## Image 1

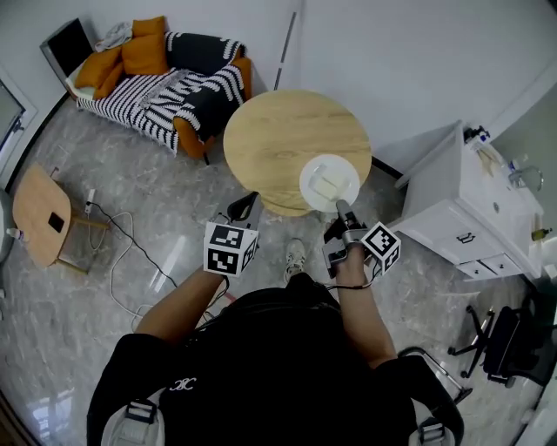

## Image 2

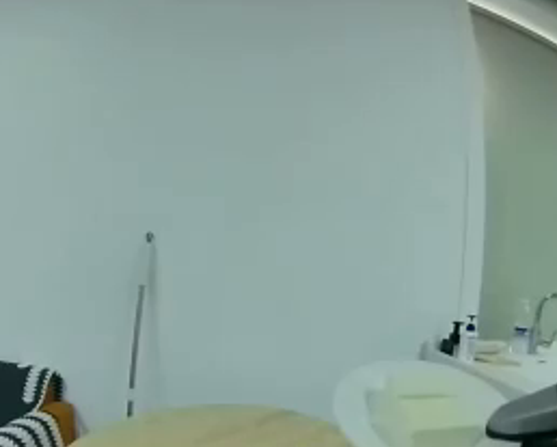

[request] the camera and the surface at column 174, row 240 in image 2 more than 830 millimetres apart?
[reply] Yes
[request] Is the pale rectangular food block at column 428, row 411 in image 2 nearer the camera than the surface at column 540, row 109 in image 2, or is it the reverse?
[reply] pale rectangular food block at column 428, row 411 in image 2
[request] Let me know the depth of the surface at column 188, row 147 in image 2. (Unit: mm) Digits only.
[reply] 1088
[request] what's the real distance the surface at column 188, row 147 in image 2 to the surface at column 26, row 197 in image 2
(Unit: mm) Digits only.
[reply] 610
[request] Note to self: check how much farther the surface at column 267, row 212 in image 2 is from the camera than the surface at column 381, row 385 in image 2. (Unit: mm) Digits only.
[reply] 832
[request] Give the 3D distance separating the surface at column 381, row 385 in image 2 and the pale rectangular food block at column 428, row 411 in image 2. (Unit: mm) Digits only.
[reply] 52
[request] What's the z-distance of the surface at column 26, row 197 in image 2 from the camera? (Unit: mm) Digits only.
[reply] 1012
